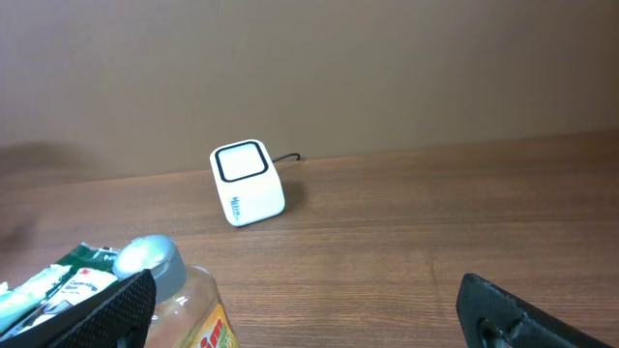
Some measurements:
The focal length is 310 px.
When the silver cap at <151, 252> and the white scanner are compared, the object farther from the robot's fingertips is the white scanner.
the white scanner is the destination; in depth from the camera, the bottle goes farther
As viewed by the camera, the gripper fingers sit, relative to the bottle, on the right.
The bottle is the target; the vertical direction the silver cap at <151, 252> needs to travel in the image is down.
